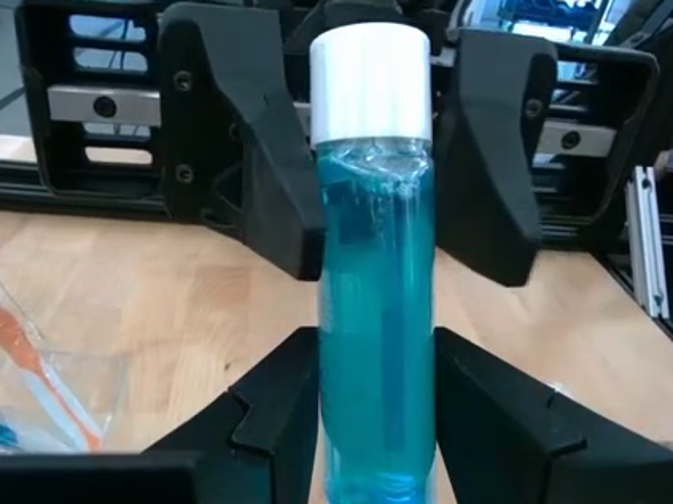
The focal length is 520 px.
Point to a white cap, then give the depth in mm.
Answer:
(369, 80), 87 mm

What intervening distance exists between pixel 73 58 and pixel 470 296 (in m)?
0.39

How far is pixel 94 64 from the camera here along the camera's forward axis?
14.9cm

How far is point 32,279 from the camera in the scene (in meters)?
0.40

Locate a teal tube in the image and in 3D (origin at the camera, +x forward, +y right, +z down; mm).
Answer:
(376, 282), at (87, 7, 5)

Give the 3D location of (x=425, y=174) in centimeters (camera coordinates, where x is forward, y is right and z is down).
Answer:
(8.9, 1.5, -1.3)

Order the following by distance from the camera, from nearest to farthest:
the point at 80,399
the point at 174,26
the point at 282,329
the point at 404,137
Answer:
the point at 404,137
the point at 174,26
the point at 80,399
the point at 282,329

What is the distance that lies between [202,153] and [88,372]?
25.5 centimetres

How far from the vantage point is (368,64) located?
0.285 ft

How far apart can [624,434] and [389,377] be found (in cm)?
3.6

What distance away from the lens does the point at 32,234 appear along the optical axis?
1.487 ft

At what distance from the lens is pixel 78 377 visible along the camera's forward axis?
0.33 m

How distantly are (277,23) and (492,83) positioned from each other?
0.05 metres

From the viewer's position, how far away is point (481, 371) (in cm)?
8.2

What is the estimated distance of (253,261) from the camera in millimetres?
467

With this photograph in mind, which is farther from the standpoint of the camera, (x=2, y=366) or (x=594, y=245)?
(x=594, y=245)

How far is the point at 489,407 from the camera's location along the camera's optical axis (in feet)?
0.24

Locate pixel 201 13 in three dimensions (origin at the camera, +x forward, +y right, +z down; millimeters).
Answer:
(122, -32, -57)

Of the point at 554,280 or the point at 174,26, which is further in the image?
the point at 554,280
